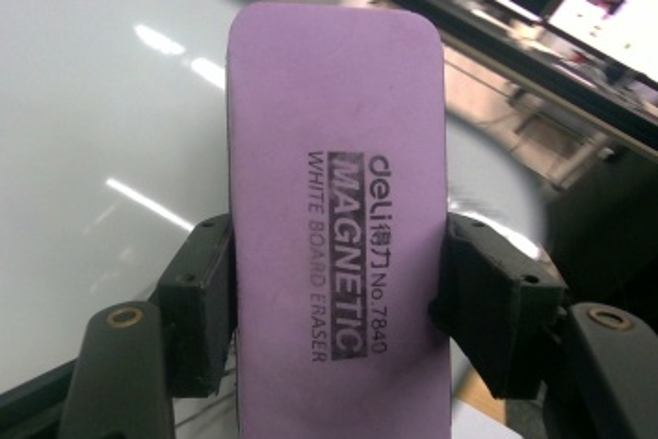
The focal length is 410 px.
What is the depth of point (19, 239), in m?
0.310
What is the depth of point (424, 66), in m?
0.090
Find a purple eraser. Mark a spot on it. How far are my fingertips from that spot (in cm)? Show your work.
Where the fingertips would meet: at (334, 244), depth ~ 11.2 cm
Purple eraser: at (337, 114), depth ~ 8.6 cm
Ahead = object depth - fingertip depth = 8.6 - 11.2 = -2.6 cm
Right of the fingertips ~ -0.1 cm
Down from the fingertips ~ -2.9 cm
Total distance = sqrt(ahead**2 + right**2 + down**2) = sqrt((-2.6)**2 + (-0.1)**2 + (-2.9)**2) = 3.9 cm
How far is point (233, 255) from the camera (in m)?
0.089
